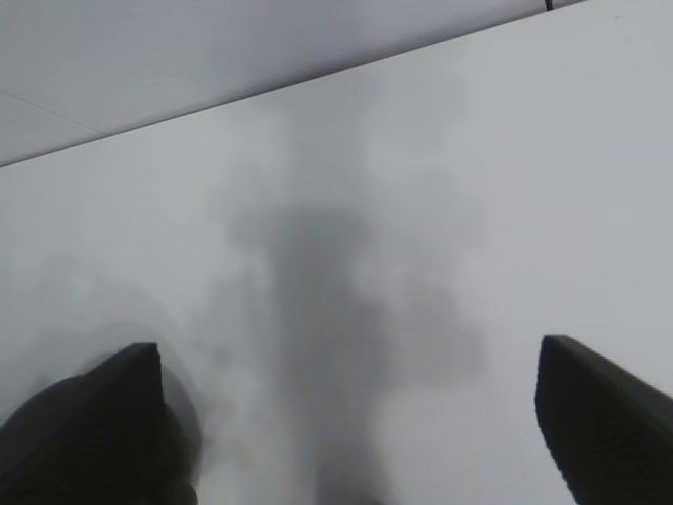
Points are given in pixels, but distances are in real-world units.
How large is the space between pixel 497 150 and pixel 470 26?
0.106 meters

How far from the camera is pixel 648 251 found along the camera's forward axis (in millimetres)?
308

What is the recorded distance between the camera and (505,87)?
0.370 m

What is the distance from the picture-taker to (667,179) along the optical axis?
31.2 centimetres

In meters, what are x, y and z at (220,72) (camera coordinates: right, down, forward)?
(-0.091, -0.127, 0.412)

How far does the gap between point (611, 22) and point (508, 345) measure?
0.221 metres

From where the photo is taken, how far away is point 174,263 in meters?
0.464

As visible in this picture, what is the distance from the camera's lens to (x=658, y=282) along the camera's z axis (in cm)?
30.2

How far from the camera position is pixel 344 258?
15.53 inches

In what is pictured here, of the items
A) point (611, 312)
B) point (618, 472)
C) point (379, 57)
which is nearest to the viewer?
point (618, 472)

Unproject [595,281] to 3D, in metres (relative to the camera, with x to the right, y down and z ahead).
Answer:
(0.154, 0.028, 0.317)

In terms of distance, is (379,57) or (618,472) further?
(379,57)

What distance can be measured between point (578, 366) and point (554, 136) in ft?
0.914

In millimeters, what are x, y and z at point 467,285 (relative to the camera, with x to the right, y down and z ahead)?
(87, 34, 349)

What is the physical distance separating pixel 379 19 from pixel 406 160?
102mm

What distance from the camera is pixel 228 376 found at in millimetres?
414

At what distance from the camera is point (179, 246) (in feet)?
1.530

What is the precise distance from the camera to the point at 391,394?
35.5 centimetres

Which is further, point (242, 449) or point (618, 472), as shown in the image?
point (242, 449)

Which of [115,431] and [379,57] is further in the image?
[379,57]

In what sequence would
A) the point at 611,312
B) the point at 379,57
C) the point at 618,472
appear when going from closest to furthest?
1. the point at 618,472
2. the point at 611,312
3. the point at 379,57

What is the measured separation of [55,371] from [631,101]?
51.5 cm

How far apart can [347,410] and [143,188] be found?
28.7cm
